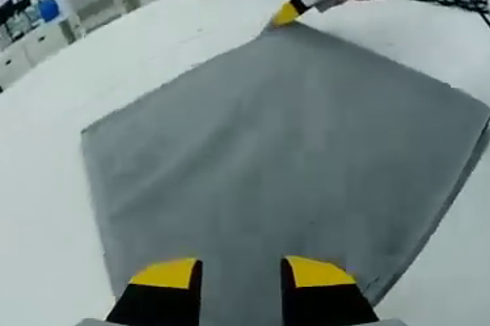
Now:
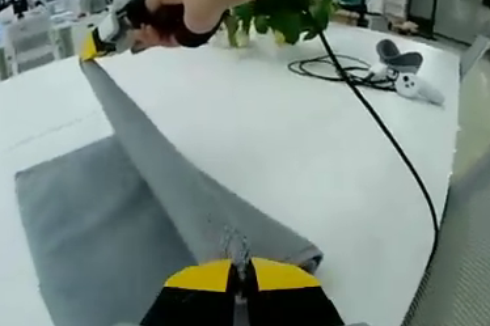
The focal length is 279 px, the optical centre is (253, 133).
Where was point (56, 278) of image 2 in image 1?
[126, 240]
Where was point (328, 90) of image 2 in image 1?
[421, 11]
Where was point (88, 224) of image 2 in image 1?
[164, 172]
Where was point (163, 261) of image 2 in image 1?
[255, 210]
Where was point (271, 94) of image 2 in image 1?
[362, 15]
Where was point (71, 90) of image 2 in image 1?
[141, 37]
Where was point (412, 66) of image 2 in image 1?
out of view
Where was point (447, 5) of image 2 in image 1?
out of view
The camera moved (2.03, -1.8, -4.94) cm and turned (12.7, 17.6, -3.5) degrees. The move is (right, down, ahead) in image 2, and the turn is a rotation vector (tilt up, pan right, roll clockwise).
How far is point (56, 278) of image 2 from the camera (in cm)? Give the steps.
Match in image 1: (126, 240)
Lens distortion: too large to triangulate
Depth: about 18.8 cm
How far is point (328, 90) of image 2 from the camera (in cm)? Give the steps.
Match in image 1: (421, 11)
Lens distortion: too large to triangulate
Depth: about 60.8 cm
